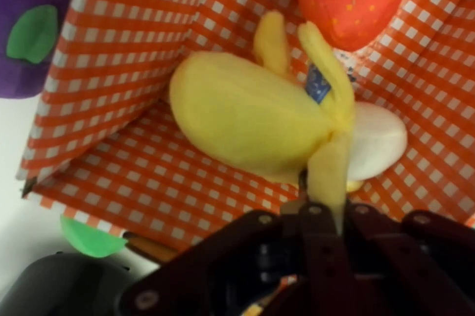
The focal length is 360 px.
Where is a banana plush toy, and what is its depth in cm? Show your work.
Position in the image: (249, 117)
Endpoints: (245, 170), (313, 24)
Size in the image = √((313 − 245)² + (170 − 24)²) = 161 px
Physical size ≈ 7.2 cm
Depth = focal length × physical size ÷ size in the image = 360 × 7.2 ÷ 161 = 16.1 cm
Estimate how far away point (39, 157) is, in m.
0.15
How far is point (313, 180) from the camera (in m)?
0.15
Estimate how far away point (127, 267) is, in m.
0.30
